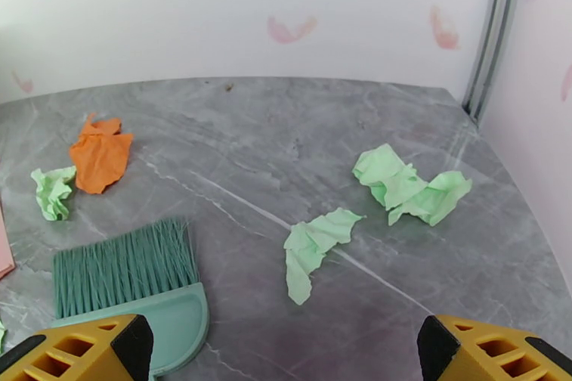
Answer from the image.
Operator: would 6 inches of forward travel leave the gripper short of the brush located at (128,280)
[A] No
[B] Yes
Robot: [A]
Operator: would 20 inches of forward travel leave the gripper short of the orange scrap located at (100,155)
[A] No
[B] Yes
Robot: [A]
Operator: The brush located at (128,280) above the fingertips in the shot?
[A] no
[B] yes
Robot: [B]
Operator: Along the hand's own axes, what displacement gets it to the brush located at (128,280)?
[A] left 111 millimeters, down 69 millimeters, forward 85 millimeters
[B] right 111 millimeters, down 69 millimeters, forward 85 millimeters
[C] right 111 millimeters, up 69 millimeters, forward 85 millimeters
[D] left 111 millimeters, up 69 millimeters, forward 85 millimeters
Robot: [A]
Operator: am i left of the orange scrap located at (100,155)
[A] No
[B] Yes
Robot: [A]
